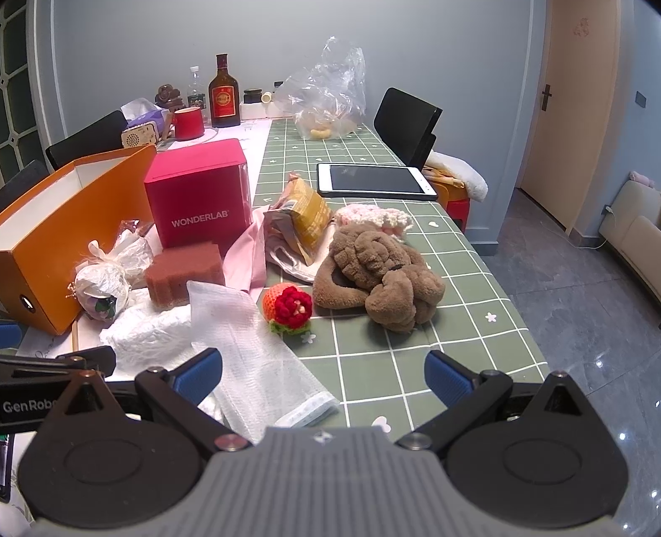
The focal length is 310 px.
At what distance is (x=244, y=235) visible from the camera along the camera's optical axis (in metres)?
0.358

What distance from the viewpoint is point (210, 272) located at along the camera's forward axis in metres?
0.262

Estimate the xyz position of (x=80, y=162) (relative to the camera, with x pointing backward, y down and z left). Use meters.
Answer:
(-0.419, -0.202, 0.461)

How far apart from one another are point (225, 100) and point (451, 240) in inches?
32.61

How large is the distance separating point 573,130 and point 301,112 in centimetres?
227.1

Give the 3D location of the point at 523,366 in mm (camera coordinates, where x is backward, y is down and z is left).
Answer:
(-258, 96, -193)

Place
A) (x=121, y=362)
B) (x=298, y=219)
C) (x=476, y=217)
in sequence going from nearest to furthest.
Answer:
(x=121, y=362) → (x=298, y=219) → (x=476, y=217)

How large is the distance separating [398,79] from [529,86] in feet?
2.203

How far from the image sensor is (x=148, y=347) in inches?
9.02

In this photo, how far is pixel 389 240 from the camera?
1.017 ft

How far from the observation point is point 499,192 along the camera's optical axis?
1436mm

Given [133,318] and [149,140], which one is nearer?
[133,318]

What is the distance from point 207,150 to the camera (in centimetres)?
35.8

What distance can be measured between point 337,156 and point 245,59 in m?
0.636

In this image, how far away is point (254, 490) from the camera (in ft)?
0.134

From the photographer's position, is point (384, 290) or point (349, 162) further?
point (349, 162)

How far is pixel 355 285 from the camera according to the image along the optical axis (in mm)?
320

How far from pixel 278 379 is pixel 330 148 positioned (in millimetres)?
611

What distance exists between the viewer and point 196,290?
0.233 metres

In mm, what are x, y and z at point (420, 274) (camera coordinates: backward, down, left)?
(-285, 5, -84)

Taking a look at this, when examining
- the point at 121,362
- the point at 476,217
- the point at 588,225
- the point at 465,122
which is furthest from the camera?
the point at 588,225

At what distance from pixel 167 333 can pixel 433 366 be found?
21.3 centimetres

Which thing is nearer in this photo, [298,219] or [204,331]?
[204,331]
